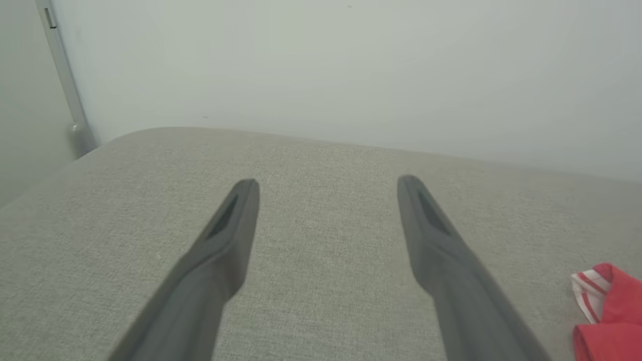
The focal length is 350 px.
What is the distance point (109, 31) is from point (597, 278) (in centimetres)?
82.1

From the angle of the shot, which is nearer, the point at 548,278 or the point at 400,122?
the point at 548,278

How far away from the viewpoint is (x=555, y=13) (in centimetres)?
49.5

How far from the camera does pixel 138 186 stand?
37.4cm

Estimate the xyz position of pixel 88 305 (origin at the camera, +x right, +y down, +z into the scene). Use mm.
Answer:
(-158, 85, 249)

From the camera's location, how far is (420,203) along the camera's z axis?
9.0cm

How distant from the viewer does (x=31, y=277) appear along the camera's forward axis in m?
0.271

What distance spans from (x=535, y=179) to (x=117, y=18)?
0.746 metres

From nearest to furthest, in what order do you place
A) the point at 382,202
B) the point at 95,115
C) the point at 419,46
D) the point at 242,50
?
the point at 382,202, the point at 419,46, the point at 242,50, the point at 95,115

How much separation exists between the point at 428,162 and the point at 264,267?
265mm

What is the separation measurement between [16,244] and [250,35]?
458 millimetres

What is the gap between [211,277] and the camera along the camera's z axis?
7.5cm

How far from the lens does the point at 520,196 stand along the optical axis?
1.232 feet

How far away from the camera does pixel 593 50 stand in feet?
1.670

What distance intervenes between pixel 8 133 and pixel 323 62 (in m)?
0.571

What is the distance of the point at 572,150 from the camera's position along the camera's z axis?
0.602 metres

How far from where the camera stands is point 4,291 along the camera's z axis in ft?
0.853

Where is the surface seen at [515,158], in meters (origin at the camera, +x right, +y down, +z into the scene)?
(0.366, -0.041, 0.630)

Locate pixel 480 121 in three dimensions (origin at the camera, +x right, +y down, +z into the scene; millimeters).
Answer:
(288, -107, 607)

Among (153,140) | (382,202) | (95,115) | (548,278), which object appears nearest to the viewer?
(548,278)

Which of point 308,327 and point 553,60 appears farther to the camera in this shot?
point 553,60

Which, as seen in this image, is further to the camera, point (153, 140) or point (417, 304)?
point (153, 140)

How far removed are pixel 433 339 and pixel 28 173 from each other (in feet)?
2.572
